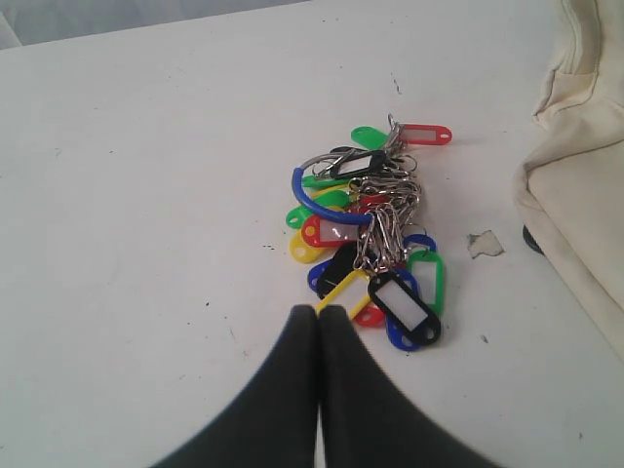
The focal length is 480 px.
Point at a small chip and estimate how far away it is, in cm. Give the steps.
Pixel: (484, 243)
Endpoints: (467, 246), (500, 242)
Size in the image = √((500 - 467)² + (246 - 242)²) = 33 px
Actual size ≈ 2.1 cm
Distance = focal length · actual size / size in the image = 480 · 2.1 / 33 = 30.5 cm
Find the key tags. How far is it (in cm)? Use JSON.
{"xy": [376, 239], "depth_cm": 30.0}
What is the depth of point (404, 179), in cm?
33.9
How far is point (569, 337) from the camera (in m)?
0.25
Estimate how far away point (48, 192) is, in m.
0.41
